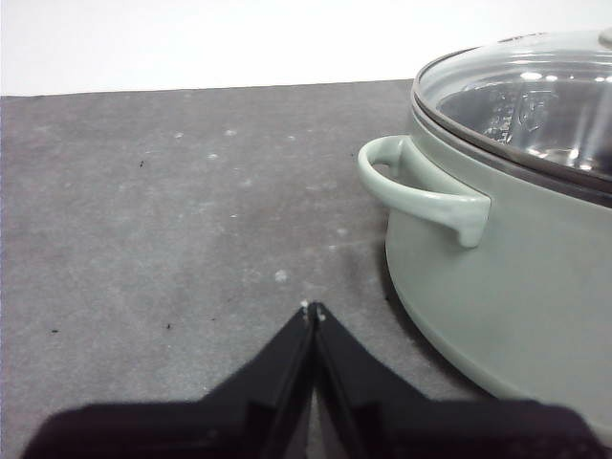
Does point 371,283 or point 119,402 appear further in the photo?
point 371,283

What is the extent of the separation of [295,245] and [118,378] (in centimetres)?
16.2

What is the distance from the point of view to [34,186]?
447 millimetres

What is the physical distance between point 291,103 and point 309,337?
58.4 cm

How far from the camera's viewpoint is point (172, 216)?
398 mm

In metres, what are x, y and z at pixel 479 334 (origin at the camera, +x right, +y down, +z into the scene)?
(0.079, 0.050, 0.208)

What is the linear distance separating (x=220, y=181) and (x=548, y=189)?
35.0 centimetres

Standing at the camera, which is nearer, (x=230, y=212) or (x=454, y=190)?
(x=454, y=190)

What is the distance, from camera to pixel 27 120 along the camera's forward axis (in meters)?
0.609

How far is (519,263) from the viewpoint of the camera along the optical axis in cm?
17.7

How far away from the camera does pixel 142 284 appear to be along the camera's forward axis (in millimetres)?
322

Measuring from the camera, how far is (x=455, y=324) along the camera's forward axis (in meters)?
0.219

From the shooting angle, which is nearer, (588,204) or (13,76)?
(588,204)

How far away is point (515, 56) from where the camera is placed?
30.0cm

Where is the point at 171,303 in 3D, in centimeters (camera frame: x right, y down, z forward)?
(-9.9, 5.2, 30.5)

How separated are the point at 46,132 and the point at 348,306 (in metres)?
0.494

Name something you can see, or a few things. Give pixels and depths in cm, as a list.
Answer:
- dark grey table [172, 221]: 39.1 cm

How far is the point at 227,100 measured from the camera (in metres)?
0.667
